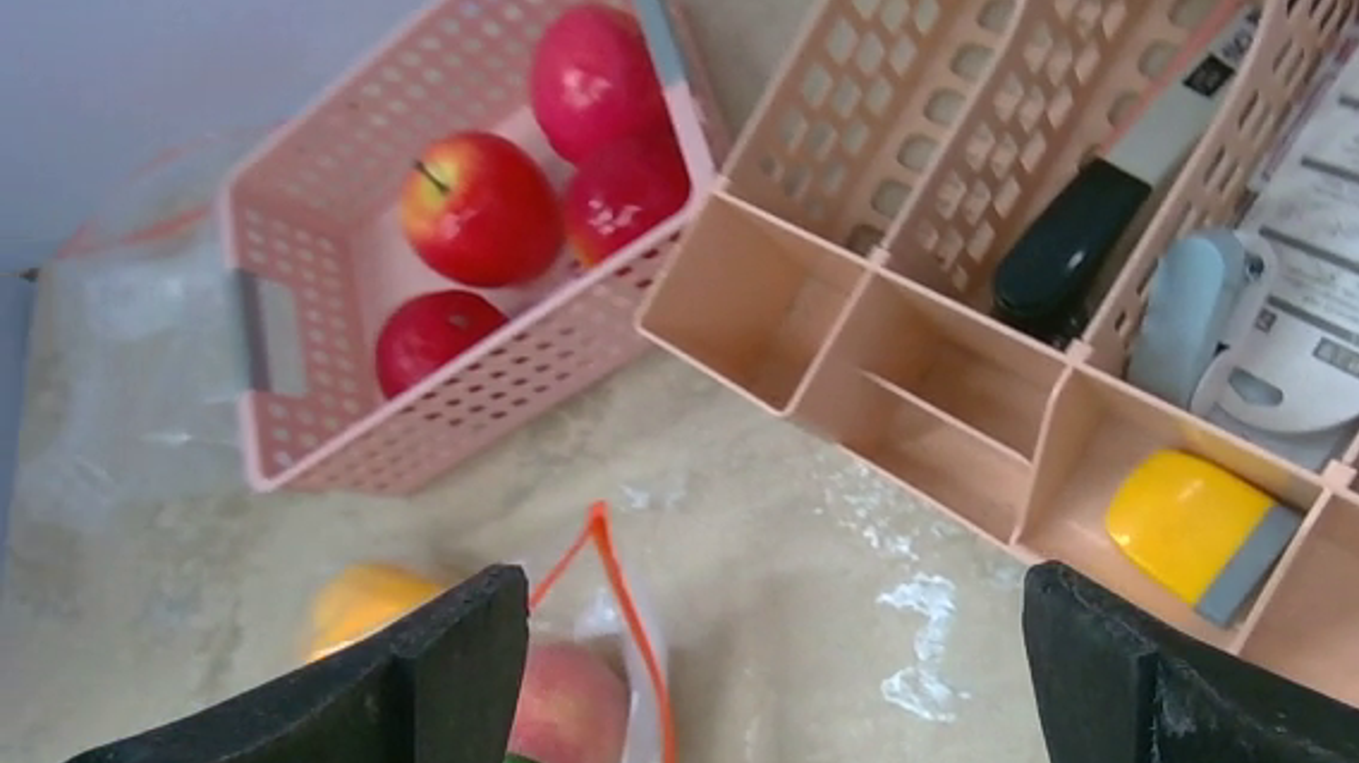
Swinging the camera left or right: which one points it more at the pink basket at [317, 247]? Left.
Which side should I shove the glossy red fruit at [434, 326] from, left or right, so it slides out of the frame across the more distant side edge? Left.
